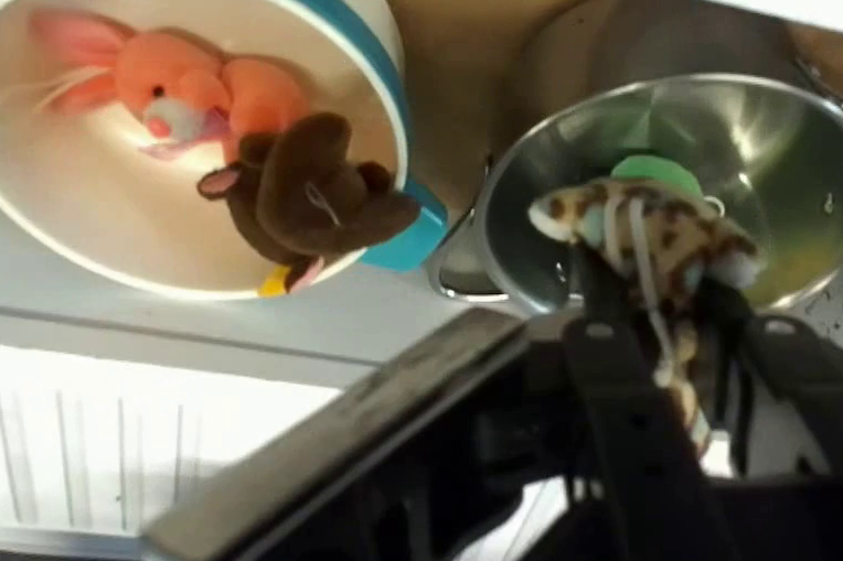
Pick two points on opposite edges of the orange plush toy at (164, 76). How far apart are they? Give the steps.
Physical span ~ 3.2 cm
Edge pixels: (149, 130), (178, 33)
Apparent span = sqrt((178 - 149)**2 + (130 - 33)**2) = 101 px
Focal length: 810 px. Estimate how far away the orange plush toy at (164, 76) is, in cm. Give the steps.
Distance = focal length * physical span / apparent span = 810 * 3.2 / 101 = 25.7 cm
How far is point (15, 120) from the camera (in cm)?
24.9
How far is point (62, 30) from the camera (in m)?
0.250
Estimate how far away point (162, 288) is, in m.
0.261
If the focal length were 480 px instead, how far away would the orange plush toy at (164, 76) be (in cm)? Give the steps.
Distance = focal length * physical span / apparent span = 480 * 3.2 / 101 = 15.2 cm
